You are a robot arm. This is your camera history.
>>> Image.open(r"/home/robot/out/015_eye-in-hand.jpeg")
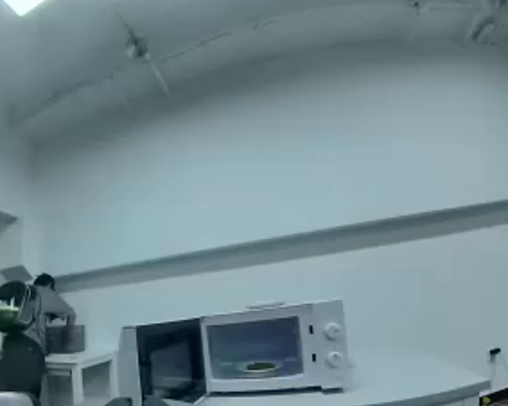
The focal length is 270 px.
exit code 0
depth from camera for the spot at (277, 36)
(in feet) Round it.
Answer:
Somewhere near 8 ft.
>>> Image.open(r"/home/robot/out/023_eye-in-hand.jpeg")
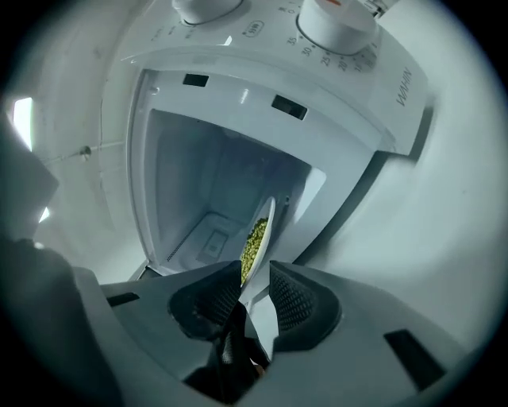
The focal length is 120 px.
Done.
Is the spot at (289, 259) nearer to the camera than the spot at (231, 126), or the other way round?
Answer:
The spot at (231, 126) is closer.
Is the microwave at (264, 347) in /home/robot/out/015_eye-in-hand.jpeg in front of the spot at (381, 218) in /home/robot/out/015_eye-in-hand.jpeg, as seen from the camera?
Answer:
yep
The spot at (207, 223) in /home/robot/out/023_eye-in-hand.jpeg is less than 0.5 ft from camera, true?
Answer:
nope
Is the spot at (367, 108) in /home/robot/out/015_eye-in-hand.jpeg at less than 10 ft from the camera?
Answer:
yep
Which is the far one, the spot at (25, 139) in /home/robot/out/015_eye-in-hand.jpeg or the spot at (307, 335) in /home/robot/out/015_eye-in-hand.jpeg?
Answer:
The spot at (25, 139) in /home/robot/out/015_eye-in-hand.jpeg is the more distant one.
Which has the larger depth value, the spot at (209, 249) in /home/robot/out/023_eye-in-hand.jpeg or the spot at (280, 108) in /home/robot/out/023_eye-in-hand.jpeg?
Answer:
The spot at (209, 249) in /home/robot/out/023_eye-in-hand.jpeg is the more distant one.
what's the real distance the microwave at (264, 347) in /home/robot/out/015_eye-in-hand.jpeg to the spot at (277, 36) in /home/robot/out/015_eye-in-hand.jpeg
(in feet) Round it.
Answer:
About 8 ft.
